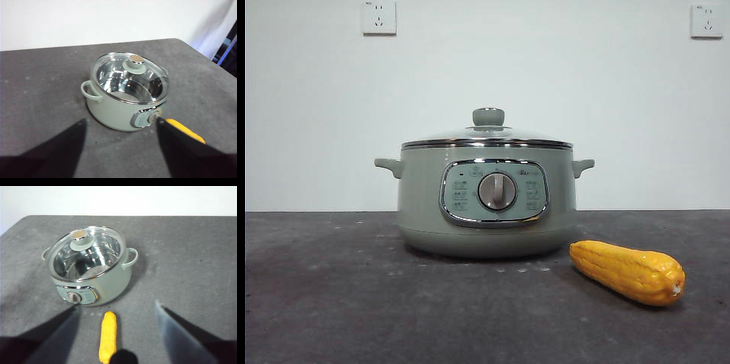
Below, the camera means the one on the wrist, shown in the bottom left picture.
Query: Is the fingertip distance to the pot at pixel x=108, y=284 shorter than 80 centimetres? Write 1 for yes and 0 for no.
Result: 1
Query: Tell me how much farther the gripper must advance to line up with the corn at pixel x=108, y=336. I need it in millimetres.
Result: I'd say 222 millimetres.
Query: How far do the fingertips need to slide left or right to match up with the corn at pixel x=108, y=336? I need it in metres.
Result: Maybe 0.033 metres left.
